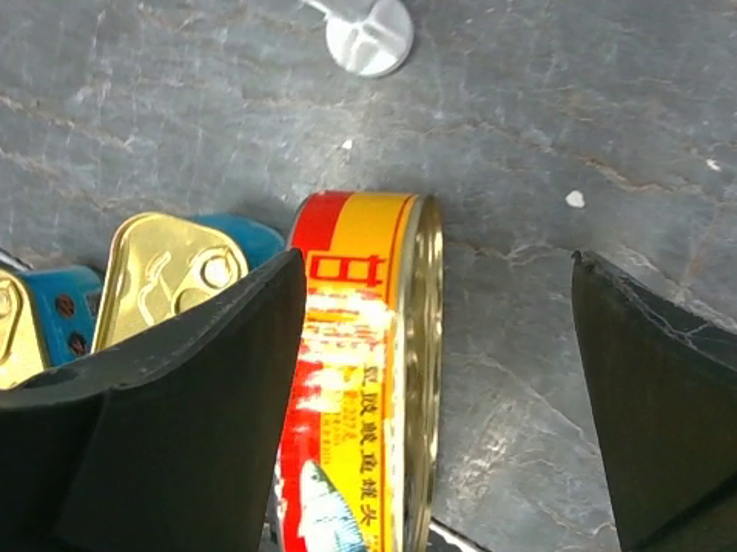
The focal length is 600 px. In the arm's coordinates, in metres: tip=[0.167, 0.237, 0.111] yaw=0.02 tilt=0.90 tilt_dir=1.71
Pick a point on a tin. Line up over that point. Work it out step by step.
Tin: pixel (356, 457)
Where the gripper would land: (474, 243)
Offset right in the picture ≈ -0.031 m
Offset up in the picture ≈ -0.064 m
Picture right, in the arm's axes = (cos(yaw), sin(yaw)) = (cos(0.02), sin(0.02)) = (1.000, 0.020)
Picture up, in the arm's axes = (-sin(yaw), cos(yaw)) = (-0.020, 1.000)
Move = offset right × picture right + offset up × picture up = -0.031 × (1.000, 0.020) + (-0.064) × (-0.020, 1.000) = (-0.030, -0.065) m
Goal = tip + move = (0.167, 0.237) + (-0.030, -0.065) = (0.137, 0.172) m
Length of the move = √((-0.030)² + (-0.065)²) = 0.072 m
Already lined up (within 0.02 m)? 0.072 ≥ 0.02, so no
